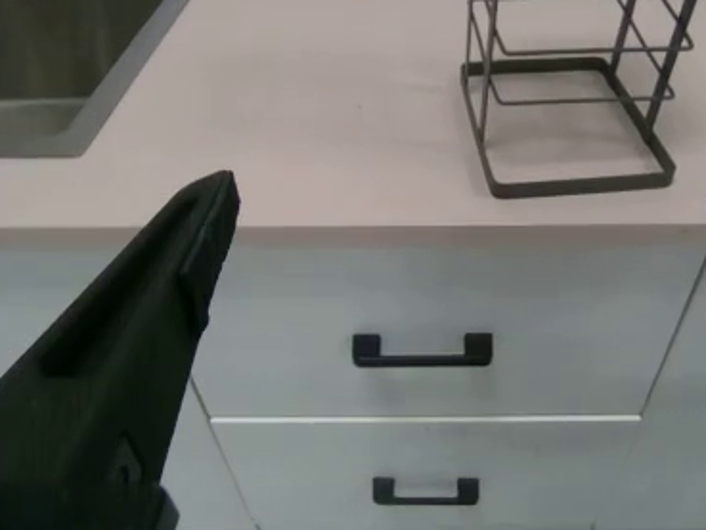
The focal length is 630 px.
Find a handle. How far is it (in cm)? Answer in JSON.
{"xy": [366, 341], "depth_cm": 44.6}
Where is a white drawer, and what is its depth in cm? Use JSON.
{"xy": [544, 465], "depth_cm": 59.0}
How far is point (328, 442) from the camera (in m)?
0.549
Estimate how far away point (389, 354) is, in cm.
46.0
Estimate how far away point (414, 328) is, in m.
0.442
